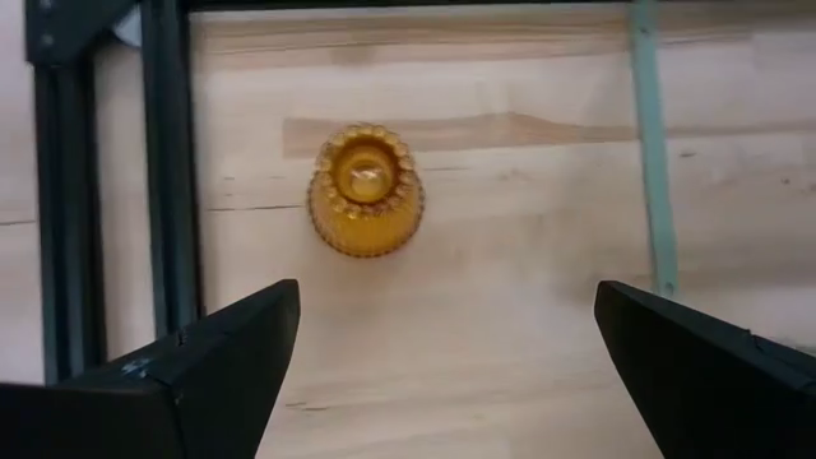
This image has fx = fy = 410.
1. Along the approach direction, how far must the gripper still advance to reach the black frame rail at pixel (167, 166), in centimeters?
approximately 13 centimeters
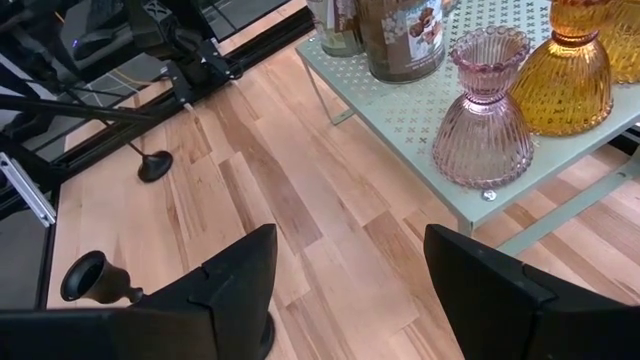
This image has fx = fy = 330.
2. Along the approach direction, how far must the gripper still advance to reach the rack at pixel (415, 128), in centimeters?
approximately 18 centimeters
